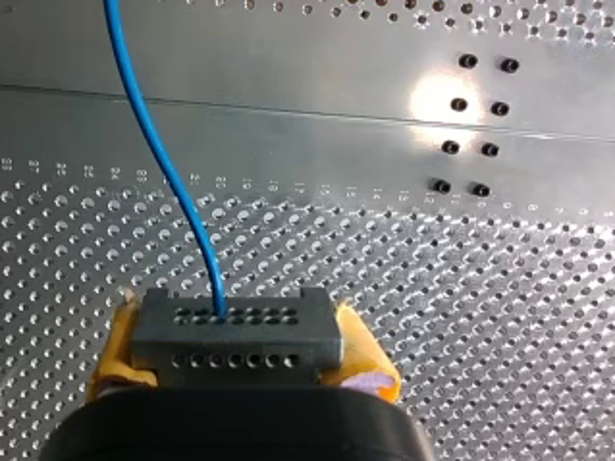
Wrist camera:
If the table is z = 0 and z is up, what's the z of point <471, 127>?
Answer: 0.0 cm
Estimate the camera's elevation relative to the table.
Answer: 43.2 cm
